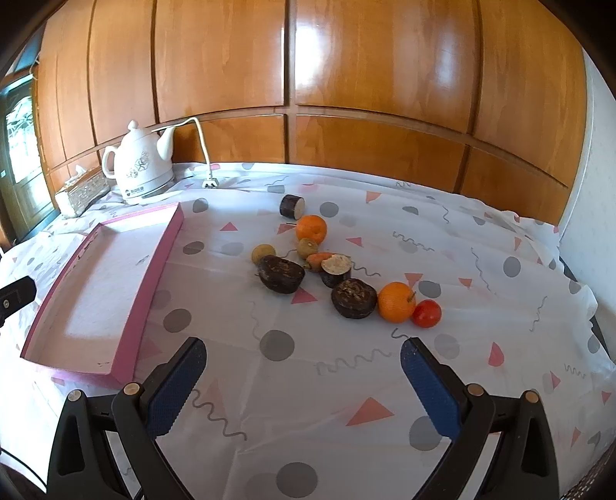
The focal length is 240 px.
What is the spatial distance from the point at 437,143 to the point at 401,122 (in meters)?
0.084

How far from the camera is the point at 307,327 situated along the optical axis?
20.8 centimetres

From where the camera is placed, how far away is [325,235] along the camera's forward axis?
29.5 cm

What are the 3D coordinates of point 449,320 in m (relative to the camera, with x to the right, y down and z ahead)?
(0.155, 0.056, 0.212)

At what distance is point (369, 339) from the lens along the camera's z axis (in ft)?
0.656

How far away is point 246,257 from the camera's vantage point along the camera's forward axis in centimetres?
28.0

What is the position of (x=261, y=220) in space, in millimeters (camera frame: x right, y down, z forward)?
(-62, -72, 347)

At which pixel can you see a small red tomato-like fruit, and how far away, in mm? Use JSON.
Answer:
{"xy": [426, 314], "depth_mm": 198}

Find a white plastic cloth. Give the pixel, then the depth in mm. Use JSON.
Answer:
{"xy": [500, 277], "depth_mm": 250}

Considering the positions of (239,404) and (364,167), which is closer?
(239,404)

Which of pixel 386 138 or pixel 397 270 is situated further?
pixel 386 138

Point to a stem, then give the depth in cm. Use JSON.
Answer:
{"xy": [411, 297], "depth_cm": 19.9}

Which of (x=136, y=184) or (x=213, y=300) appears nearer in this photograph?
(x=213, y=300)

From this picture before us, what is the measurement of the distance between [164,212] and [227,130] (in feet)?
0.844

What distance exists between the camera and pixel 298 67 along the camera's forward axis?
1.109ft

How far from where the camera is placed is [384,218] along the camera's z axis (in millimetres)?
352

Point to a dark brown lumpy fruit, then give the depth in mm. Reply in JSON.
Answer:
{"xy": [281, 274], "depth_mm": 225}

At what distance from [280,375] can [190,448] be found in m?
0.093

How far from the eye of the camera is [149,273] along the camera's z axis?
8.43 inches

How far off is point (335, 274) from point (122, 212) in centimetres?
45.4

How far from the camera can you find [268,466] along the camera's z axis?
113mm
